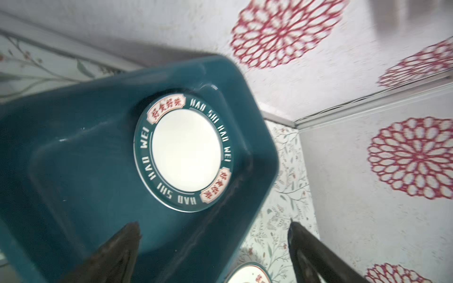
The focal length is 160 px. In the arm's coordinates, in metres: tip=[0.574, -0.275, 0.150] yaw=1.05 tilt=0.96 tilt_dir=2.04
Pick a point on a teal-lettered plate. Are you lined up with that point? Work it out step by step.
Teal-lettered plate: pixel (183, 146)
Going straight down, the gripper lands at: (138, 209)
Offset right in the picture ≈ 0.057 m
Offset up in the picture ≈ 0.088 m
Picture right, in the arm's axes = (cos(yaw), sin(yaw)) = (cos(1.05), sin(1.05)) = (0.498, 0.867)
Picture up, in the arm's axes = (-sin(yaw), cos(yaw)) = (-0.867, 0.498)
Move = offset right × picture right + offset up × picture up = 0.057 × (0.498, 0.867) + 0.088 × (-0.867, 0.498) = (-0.048, 0.093) m
Goal = tip + move = (0.574, -0.275) + (-0.048, 0.093) = (0.526, -0.182) m
Length of the move = √((-0.048)² + 0.093²) = 0.105 m
Lined up (within 0.02 m)? 0.105 ≥ 0.02, so no
